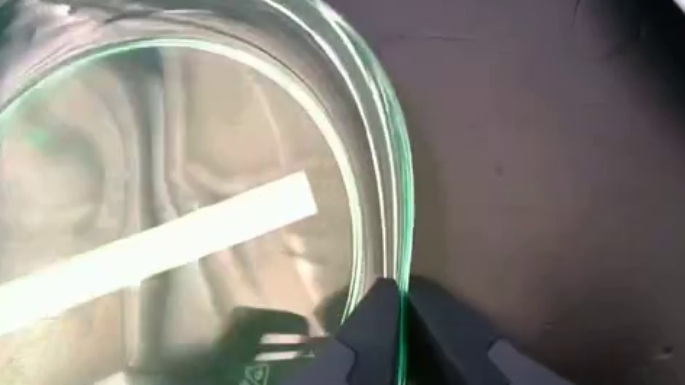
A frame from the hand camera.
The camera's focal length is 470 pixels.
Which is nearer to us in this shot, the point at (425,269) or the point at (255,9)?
The point at (425,269).
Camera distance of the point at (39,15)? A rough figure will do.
16cm.
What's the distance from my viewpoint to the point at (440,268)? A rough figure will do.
10cm.
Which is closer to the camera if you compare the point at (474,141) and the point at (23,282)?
The point at (474,141).
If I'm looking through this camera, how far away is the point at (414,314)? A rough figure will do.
9cm.
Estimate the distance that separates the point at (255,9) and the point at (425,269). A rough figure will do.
9cm.
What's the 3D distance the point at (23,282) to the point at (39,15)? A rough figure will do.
9cm.
